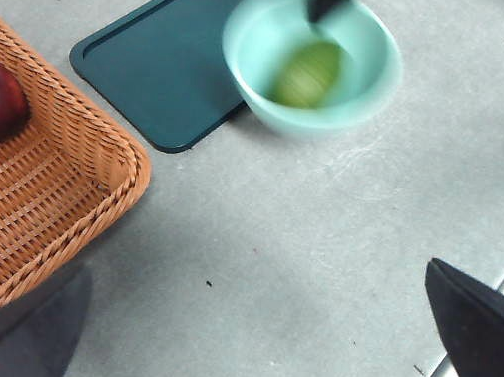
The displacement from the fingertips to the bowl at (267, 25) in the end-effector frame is 0.5 centimeters right, 4.9 centimeters up and 27.6 centimeters forward.
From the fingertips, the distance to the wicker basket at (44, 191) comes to 29.9 centimeters.
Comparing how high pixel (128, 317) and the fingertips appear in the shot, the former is lower.
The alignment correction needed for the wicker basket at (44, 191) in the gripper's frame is 17.5 centimeters left and 7.7 centimeters down.
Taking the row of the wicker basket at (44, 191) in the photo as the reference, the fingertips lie below it.
